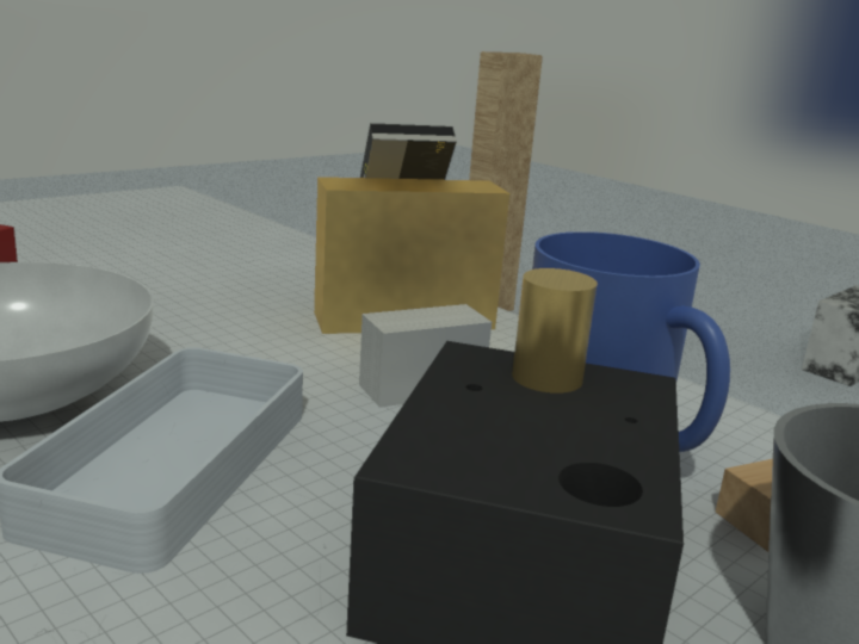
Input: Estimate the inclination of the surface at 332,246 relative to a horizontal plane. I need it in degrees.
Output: 90
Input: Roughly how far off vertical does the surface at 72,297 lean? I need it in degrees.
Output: 26
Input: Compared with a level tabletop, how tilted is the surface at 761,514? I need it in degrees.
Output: 90
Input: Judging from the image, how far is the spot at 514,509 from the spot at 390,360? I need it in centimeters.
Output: 20
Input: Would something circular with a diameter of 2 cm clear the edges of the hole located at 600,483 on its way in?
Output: Yes
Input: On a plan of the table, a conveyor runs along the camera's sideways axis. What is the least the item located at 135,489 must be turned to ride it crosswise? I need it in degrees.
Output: 13
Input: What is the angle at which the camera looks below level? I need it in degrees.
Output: 20
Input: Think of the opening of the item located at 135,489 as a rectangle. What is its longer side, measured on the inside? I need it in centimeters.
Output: 14
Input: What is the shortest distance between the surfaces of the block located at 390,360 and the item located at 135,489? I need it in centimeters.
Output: 4
